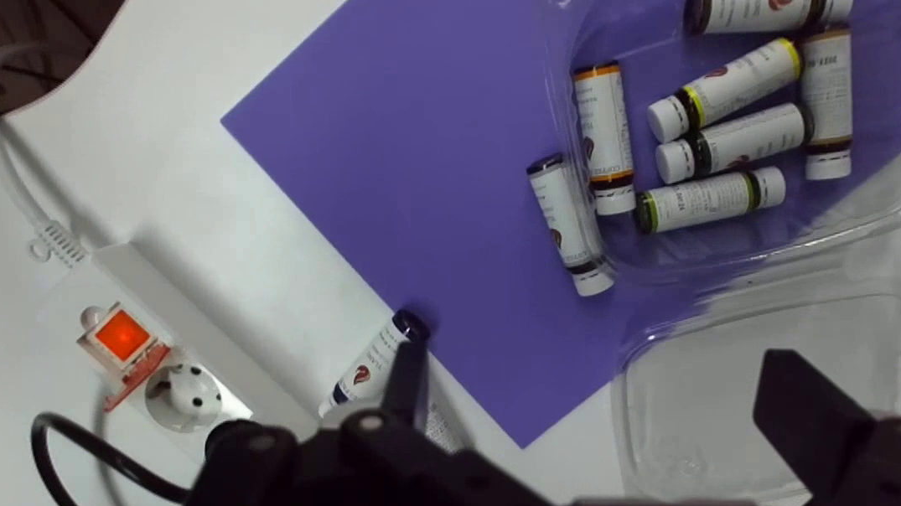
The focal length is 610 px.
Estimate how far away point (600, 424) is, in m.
0.384
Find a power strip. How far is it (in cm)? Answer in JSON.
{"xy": [173, 369], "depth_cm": 33.8}
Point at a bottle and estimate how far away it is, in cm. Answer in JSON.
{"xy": [769, 132], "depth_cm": 31.9}
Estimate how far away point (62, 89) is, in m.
0.326
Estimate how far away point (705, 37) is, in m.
0.328
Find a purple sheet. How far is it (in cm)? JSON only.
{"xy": [394, 124], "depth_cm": 33.6}
